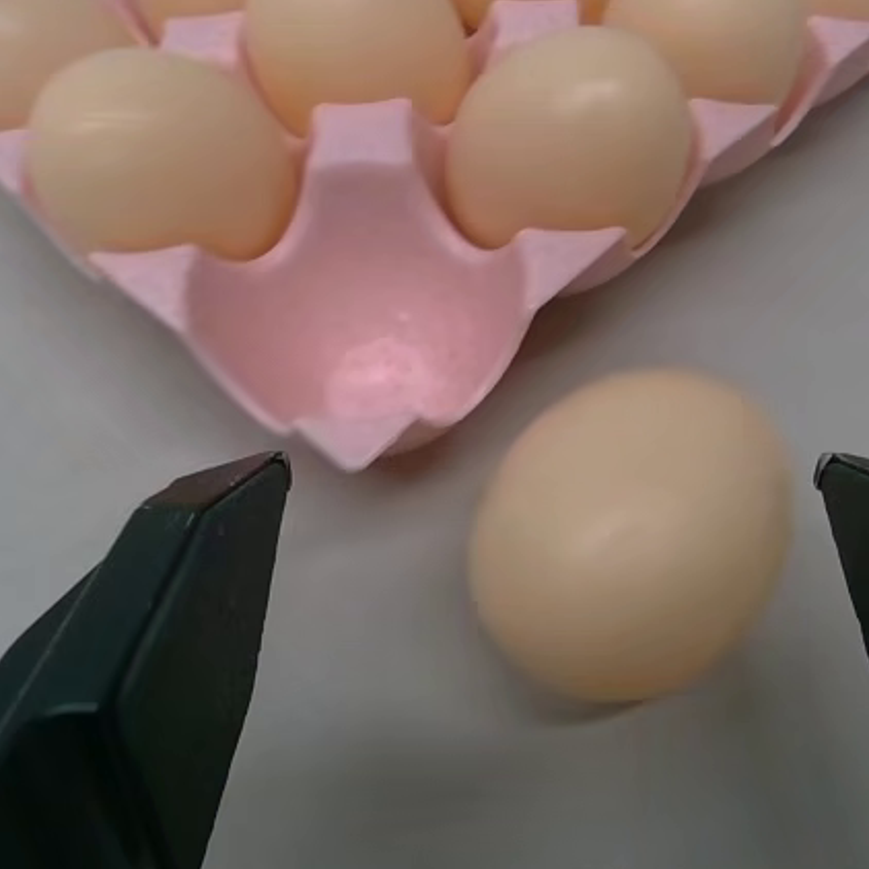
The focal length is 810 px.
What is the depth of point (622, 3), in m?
0.147
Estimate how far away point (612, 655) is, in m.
0.094
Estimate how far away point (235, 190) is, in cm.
12.9
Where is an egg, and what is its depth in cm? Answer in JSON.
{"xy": [633, 536], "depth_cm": 9.1}
